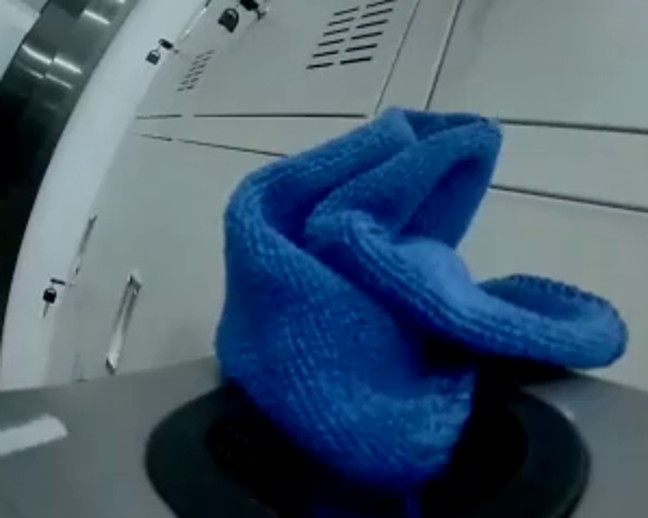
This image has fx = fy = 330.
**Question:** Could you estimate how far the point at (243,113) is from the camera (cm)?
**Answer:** 26.3 centimeters

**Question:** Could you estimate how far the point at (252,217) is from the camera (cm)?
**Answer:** 7.3 centimeters

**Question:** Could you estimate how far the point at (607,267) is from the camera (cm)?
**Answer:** 8.7 centimeters

